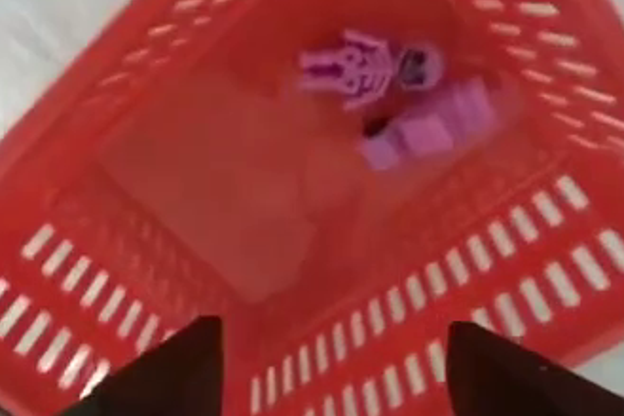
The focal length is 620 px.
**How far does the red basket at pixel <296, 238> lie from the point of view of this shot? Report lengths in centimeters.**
Close to 17.6cm.

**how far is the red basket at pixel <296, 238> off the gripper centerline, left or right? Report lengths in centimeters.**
About 0.6cm left.

